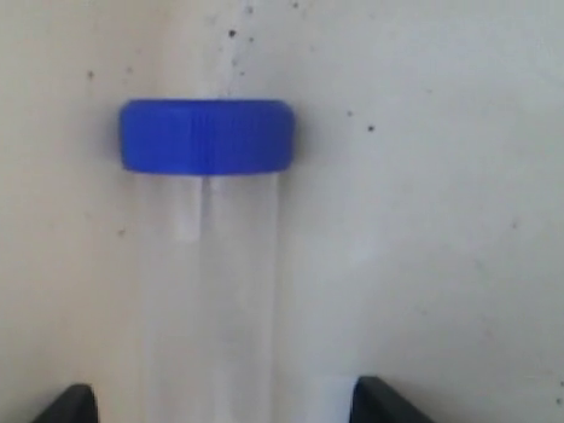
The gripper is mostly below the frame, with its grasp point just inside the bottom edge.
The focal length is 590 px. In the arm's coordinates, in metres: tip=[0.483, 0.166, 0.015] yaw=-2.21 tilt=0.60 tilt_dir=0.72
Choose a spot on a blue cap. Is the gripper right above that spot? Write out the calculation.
Blue cap: at (170, 138)
Where the gripper would land: (229, 415)
Offset right in the image ≈ -0.003 m
Offset up in the image ≈ 0.056 m
Image right, in the arm's axes = (cos(yaw), sin(yaw)) = (cos(-2.21), sin(-2.21)) = (-0.597, -0.803)
Image up, in the arm's axes = (-sin(yaw), cos(yaw)) = (0.803, -0.597)
Move = offset right × image right + offset up × image up = -0.003 × (-0.597, -0.803) + 0.056 × (0.803, -0.597) = (0.047, -0.031) m
Target = tip + move = (0.483, 0.166) + (0.047, -0.031) = (0.530, 0.135) m
Length of the move = √(0.047² + (-0.031)²) = 0.056 m
Lined up (within 0.02 m)? 0.056 ≥ 0.02, so no
